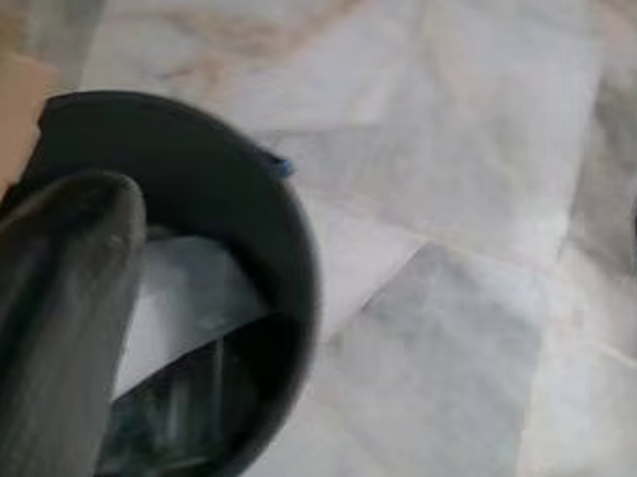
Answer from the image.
<question>Tell me the distance from the viewpoint to the surface at (401, 164). [centimetres] Digits only.</question>
<answer>84.3</answer>
<question>How far is the surface at (619, 0) from where the picture was taken (centimetres)? Digits only.</question>
<answer>92.6</answer>
<question>What's the camera's distance to the surface at (480, 434) (centimetres)? Digits only.</question>
<answer>75.8</answer>
<question>How much distance separates the camera from the surface at (346, 21) (centimetres)? Digits only.</question>
<answer>89.1</answer>
